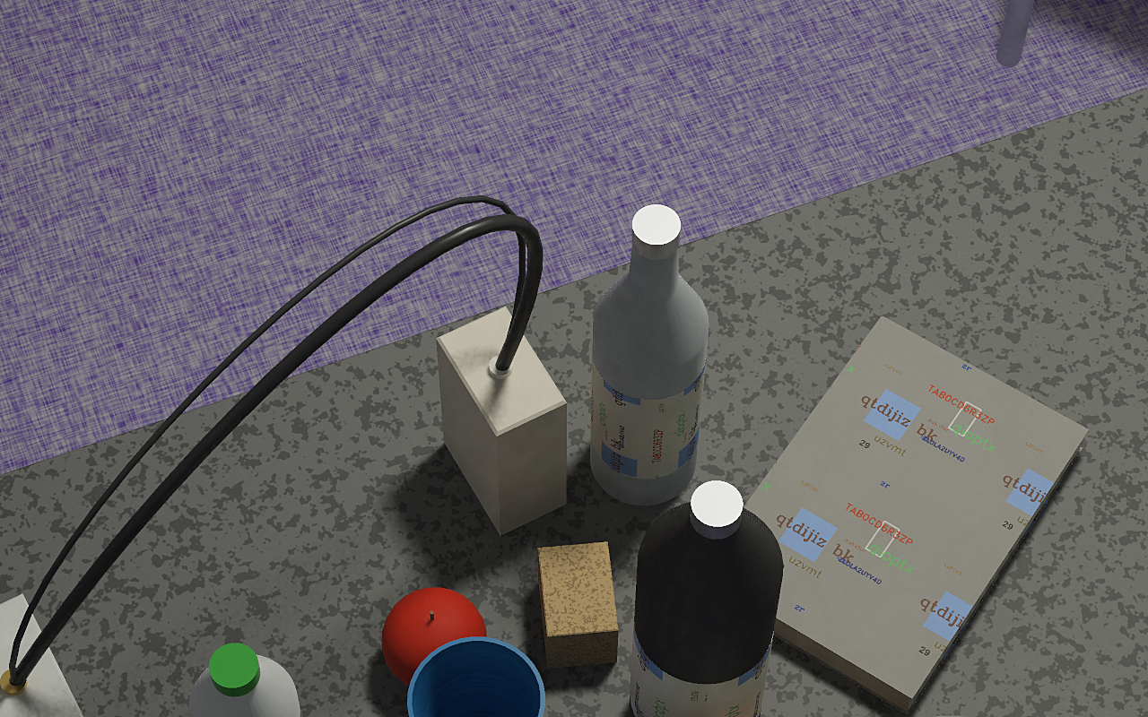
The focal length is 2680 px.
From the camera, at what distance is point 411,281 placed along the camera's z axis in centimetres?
294.6

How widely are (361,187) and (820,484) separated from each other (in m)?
1.241

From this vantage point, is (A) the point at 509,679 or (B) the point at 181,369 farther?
(B) the point at 181,369

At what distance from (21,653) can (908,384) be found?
2.117 ft

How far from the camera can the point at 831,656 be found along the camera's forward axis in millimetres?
1819

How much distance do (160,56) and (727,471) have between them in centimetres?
139.8

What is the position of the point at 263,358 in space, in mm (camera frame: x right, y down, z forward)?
(-336, 0, 2895)

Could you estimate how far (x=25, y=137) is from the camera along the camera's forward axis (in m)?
3.043

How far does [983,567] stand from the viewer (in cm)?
184.0

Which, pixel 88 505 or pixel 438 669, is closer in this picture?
pixel 438 669

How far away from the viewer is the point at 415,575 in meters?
1.866

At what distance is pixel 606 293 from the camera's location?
68.89 inches

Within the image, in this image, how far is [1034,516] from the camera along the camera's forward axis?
74.31 inches

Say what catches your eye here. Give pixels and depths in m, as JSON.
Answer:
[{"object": "bottle", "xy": [647, 370], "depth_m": 1.735}]

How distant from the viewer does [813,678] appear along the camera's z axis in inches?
71.95

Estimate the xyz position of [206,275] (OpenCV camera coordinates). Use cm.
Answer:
(-40.4, -9.1, 294.9)

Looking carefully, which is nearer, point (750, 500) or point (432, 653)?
point (432, 653)

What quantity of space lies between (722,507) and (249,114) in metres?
1.626
